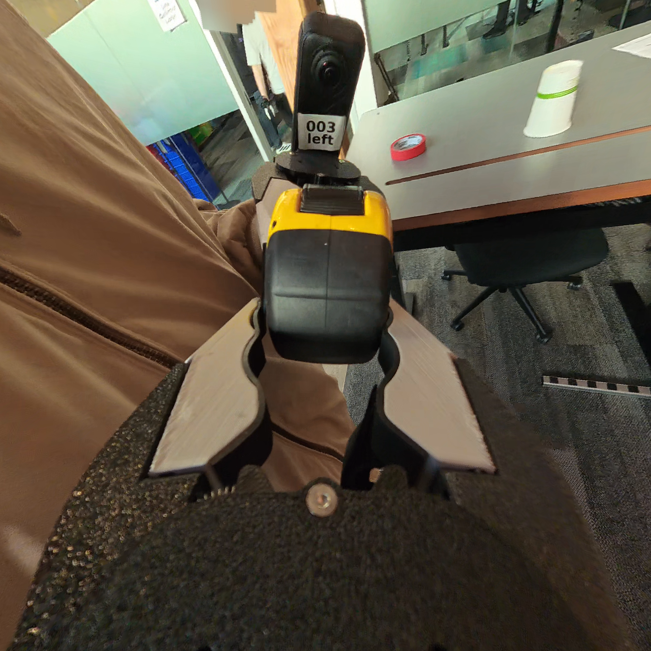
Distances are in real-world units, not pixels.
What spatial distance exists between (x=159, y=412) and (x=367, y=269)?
7.9cm

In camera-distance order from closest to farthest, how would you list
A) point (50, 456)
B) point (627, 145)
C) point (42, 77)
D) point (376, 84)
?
point (50, 456)
point (42, 77)
point (627, 145)
point (376, 84)

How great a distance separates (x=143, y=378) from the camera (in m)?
0.202

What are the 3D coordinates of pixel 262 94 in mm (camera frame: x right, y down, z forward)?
(-557, -2061, 2432)

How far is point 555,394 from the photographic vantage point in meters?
1.208

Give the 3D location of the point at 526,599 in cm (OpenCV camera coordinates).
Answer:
(3.0, 4.0, 4.0)

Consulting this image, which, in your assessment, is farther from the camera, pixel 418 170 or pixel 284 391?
pixel 418 170

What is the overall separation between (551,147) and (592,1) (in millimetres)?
4093

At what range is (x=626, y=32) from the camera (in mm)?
793

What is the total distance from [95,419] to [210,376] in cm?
14.1

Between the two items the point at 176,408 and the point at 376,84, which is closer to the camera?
the point at 176,408

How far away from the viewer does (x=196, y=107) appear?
258.2cm

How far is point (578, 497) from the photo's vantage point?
99.8cm

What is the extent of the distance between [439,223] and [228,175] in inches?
186.06

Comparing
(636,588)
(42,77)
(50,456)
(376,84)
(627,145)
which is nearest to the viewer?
(50,456)

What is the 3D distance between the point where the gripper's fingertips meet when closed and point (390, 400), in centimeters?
8.6

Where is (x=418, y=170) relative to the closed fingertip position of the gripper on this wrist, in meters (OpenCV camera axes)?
(0.247, -0.393, 0.567)

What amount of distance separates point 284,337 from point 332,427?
24.1 cm

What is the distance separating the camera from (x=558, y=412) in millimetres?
1167

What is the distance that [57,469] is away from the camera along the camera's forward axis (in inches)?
5.92

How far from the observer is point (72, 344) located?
6.93 inches

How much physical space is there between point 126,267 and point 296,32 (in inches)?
51.83

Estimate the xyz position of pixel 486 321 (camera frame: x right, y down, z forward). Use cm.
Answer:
(89.3, -2.2, 151.3)

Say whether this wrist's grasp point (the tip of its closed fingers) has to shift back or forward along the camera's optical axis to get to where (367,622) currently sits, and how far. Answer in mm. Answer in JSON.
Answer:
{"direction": "back", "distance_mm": 114}

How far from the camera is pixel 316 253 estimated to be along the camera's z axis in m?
0.100

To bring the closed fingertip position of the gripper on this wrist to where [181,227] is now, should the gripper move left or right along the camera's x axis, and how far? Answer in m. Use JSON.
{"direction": "left", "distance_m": 0.127}
